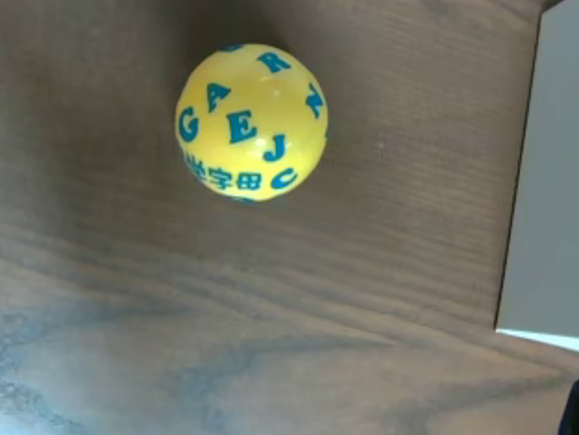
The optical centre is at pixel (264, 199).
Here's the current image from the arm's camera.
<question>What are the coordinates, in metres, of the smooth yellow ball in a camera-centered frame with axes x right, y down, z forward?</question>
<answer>[-0.005, -0.032, 0.230]</answer>
